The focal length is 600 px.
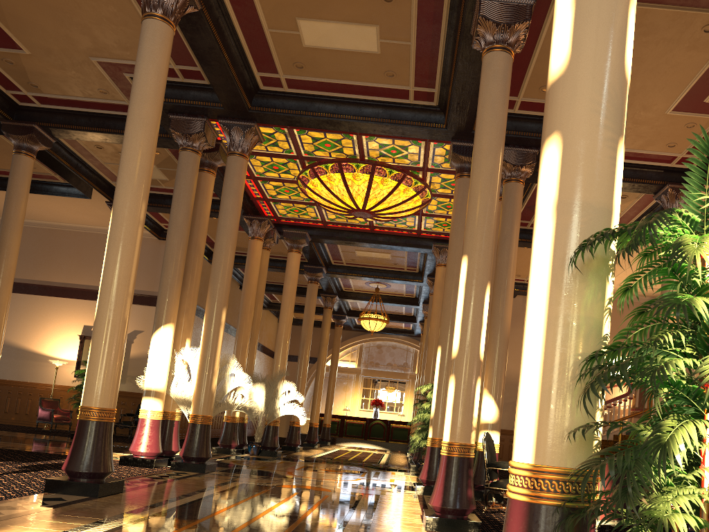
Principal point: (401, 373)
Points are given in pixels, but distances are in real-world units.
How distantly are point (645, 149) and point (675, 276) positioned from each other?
9.63 meters

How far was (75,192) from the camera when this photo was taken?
585 inches

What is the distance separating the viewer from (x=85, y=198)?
14.9m

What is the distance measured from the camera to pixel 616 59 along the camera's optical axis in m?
2.48

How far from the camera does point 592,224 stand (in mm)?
2402

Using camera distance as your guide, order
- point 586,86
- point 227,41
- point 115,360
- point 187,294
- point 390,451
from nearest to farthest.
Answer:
point 586,86
point 115,360
point 227,41
point 187,294
point 390,451

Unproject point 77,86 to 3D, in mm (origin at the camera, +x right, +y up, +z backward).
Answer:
(-5548, 4842, -10159)

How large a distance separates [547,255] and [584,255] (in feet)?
0.48

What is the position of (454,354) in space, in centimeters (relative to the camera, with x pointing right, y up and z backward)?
(57, 21, -655)

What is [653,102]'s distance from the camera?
8.99 m

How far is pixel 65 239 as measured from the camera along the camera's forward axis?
18.7 meters

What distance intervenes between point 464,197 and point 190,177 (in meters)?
4.68

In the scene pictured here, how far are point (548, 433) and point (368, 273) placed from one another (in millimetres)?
18119

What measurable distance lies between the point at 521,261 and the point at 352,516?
12.6 meters

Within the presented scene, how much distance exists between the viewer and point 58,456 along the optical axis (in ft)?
32.9

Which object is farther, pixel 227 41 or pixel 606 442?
pixel 606 442

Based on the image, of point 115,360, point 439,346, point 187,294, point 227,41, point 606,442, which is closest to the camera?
point 115,360

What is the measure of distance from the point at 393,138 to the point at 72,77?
17.7 feet

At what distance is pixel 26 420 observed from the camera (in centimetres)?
1815

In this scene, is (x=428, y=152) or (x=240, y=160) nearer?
(x=240, y=160)

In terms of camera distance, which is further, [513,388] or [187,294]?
[513,388]

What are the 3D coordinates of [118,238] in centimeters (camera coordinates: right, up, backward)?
(-311, 147, -657)

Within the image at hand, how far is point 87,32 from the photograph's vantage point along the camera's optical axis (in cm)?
863
